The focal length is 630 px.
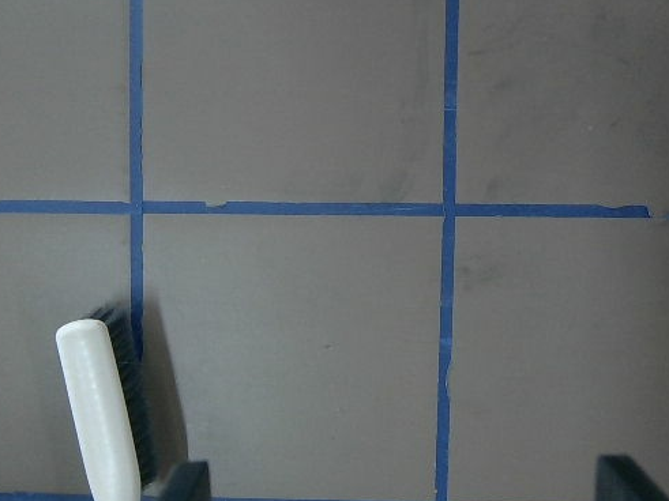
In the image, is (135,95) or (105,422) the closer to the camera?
(105,422)

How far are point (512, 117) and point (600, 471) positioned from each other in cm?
37.8

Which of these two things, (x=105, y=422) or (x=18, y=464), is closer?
(x=105, y=422)

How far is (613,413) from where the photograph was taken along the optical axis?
0.491 metres

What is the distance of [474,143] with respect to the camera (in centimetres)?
48.2

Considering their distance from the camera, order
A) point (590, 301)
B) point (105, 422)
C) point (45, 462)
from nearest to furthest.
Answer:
point (105, 422)
point (590, 301)
point (45, 462)

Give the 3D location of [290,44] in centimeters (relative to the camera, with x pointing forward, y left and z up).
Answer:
(48.4, 3.3, 15.8)

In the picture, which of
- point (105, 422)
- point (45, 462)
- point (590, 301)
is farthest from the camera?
point (45, 462)

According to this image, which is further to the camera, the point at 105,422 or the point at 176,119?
the point at 176,119

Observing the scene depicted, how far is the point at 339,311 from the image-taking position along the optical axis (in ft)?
1.633

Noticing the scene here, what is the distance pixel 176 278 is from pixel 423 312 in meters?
0.196

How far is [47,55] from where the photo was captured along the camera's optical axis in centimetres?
49.5

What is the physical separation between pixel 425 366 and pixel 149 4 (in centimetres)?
35.3

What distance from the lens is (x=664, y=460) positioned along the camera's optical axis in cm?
49.1

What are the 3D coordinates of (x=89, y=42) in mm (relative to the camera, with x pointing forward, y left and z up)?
(492, 189, 161)

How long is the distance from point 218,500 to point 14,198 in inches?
11.44

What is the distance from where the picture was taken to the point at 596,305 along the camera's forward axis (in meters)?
0.486

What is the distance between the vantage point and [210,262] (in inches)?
19.71

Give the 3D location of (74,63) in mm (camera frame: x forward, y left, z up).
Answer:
(494, 202, 145)

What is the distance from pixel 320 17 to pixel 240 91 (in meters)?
0.084

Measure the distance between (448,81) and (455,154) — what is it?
0.056 metres

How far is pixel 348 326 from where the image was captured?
1.634 ft

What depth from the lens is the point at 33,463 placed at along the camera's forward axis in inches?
20.46
